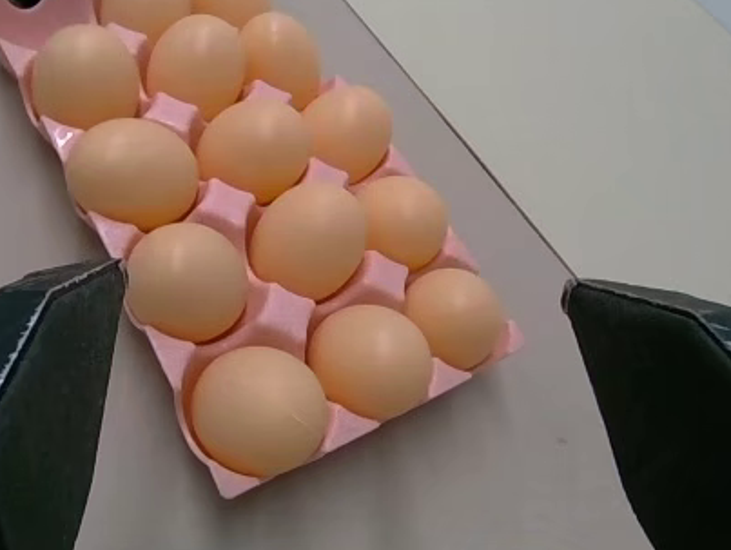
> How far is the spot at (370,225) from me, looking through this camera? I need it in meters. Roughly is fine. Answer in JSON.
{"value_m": 0.28}
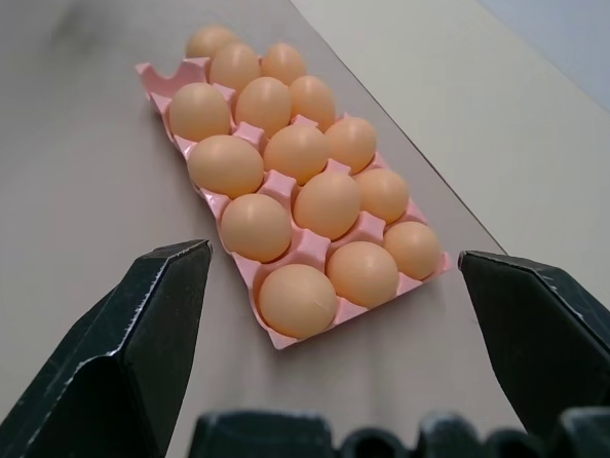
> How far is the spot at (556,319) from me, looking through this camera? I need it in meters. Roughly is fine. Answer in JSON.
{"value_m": 0.07}
